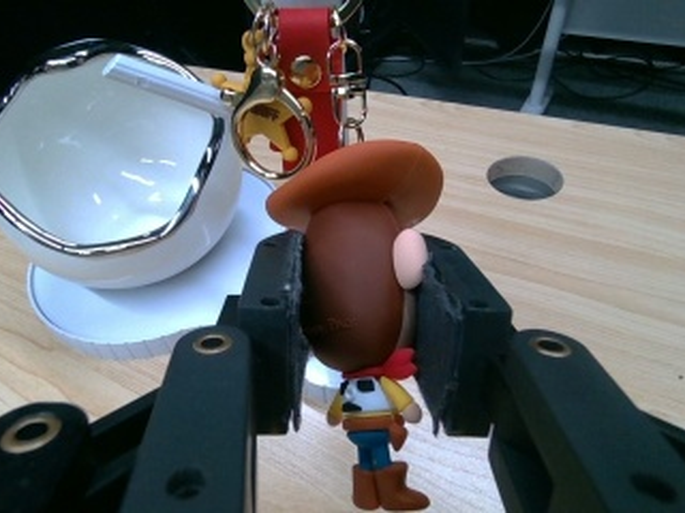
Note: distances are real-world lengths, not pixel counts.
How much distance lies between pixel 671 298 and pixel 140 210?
30.8 centimetres

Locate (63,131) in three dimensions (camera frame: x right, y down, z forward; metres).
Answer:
(-0.161, -0.072, 0.258)

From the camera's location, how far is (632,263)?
272 mm

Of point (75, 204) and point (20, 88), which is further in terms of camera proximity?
point (75, 204)

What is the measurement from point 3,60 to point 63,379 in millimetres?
1110

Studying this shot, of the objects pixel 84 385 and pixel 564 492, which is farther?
pixel 84 385

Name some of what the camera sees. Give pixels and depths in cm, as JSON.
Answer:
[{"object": "gold clasp", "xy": [264, 118], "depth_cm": 10.8}, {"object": "cowboy figure keychain", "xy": [360, 300], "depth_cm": 8.9}]

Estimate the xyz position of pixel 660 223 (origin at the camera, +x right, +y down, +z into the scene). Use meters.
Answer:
(0.193, -0.020, 0.292)

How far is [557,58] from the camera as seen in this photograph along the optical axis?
1.723 metres

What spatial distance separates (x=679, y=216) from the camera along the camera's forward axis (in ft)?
0.968

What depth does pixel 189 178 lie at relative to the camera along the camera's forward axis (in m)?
0.287

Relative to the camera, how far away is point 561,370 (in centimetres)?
6.6

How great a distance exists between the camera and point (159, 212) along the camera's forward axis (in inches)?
11.34

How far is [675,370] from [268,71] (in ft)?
0.757

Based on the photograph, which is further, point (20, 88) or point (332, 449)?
point (20, 88)

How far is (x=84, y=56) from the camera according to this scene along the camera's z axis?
22.4 centimetres

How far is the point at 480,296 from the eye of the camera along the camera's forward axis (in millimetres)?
78

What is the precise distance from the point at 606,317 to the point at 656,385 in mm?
39
